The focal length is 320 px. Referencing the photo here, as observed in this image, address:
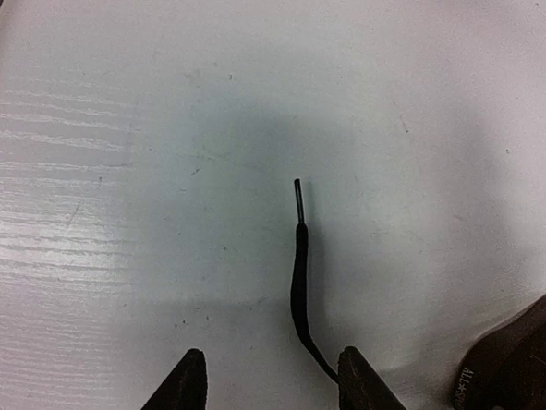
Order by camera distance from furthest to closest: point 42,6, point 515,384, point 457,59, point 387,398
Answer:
point 457,59 → point 515,384 → point 42,6 → point 387,398

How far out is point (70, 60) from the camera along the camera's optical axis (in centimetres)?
10.3

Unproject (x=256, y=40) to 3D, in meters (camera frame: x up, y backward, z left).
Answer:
(0.075, -0.131, 0.008)

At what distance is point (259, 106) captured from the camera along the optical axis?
13.1cm

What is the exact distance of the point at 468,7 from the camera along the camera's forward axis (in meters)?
0.196

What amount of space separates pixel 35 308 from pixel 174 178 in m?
0.079

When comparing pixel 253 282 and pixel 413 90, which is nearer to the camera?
pixel 253 282

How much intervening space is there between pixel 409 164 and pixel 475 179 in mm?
66

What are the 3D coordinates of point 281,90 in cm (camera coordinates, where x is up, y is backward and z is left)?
(5.1, -13.5, -0.4)

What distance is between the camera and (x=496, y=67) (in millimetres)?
205

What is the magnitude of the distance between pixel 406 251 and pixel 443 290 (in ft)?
0.148

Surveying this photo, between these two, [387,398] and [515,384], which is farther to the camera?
[515,384]

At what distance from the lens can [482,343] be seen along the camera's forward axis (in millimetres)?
183

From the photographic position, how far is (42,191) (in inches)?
3.95

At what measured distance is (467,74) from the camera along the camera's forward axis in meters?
0.186

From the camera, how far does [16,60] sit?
9.4 cm

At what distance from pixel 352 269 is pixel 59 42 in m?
0.167

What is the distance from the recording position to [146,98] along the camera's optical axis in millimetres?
115

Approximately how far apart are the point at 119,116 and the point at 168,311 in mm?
79

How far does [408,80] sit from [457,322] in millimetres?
157

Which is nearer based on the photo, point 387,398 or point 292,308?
point 387,398

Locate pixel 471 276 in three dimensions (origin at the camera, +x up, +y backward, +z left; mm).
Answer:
(-49, -182, -134)

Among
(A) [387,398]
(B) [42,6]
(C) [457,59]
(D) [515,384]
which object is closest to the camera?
(A) [387,398]
